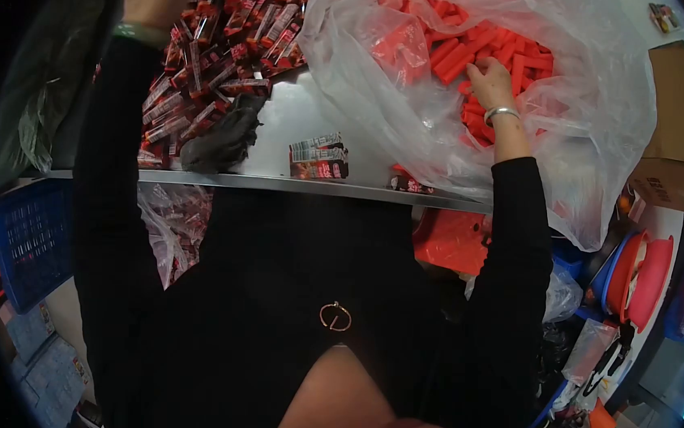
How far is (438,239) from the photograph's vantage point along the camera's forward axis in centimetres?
64.1

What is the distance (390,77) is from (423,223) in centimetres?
45.2

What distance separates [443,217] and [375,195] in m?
0.307

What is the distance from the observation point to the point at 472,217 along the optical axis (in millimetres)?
647

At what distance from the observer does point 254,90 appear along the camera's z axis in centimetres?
33.4

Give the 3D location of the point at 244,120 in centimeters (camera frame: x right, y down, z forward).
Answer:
(-14.9, -14.1, 33.8)

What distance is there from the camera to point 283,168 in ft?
1.256

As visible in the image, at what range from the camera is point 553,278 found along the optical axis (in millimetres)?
533

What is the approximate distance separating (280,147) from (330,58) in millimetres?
157

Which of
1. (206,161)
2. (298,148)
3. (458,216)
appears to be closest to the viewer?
(206,161)

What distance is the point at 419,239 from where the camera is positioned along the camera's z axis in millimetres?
710

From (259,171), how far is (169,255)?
0.675 meters

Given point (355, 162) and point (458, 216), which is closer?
point (355, 162)

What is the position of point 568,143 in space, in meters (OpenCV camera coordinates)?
(0.384, -0.124, 0.280)

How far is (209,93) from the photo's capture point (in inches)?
12.25

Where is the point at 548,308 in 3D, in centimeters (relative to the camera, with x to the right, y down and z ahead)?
(61.9, 28.7, 51.9)

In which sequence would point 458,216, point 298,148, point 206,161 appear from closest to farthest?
point 206,161 < point 298,148 < point 458,216

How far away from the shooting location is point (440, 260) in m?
0.646

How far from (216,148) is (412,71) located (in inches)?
12.13

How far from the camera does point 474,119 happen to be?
1.272 ft

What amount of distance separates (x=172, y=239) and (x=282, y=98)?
69.8 centimetres

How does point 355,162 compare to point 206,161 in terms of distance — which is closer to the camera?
point 206,161
